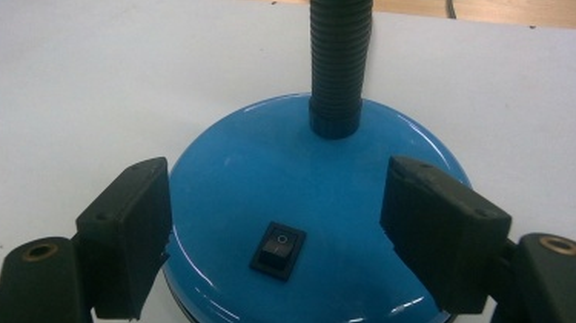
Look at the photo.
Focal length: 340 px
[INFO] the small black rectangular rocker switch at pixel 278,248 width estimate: 15 millimetres
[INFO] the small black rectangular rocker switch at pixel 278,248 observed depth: 126 millimetres
